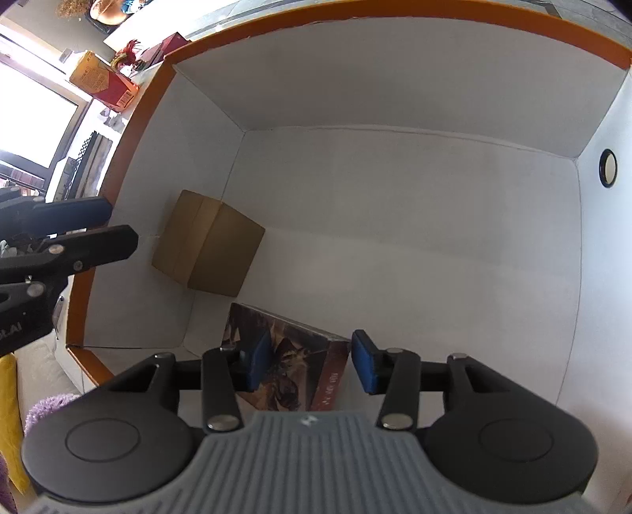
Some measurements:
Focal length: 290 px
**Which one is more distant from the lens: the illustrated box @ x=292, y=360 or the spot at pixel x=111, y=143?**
the spot at pixel x=111, y=143

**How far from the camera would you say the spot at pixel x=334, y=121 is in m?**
0.209 m

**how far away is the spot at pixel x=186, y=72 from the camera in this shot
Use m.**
0.167 m

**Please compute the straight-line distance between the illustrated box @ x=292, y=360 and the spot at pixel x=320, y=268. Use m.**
0.083 m

